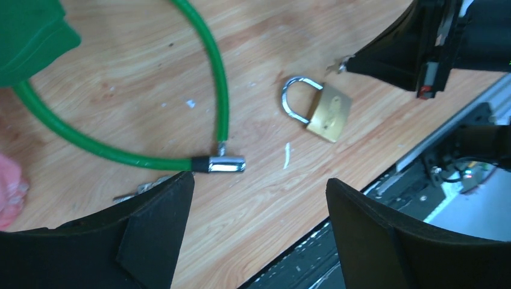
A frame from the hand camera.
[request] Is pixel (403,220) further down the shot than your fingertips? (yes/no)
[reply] Yes.
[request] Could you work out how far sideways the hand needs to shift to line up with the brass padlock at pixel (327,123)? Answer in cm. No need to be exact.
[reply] 9 centimeters to the right, more or less.
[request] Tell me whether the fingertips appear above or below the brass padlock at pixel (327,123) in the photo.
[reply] The fingertips appear below the brass padlock at pixel (327,123) in the photo.
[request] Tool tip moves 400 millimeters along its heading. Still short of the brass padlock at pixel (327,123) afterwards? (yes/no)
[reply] No.
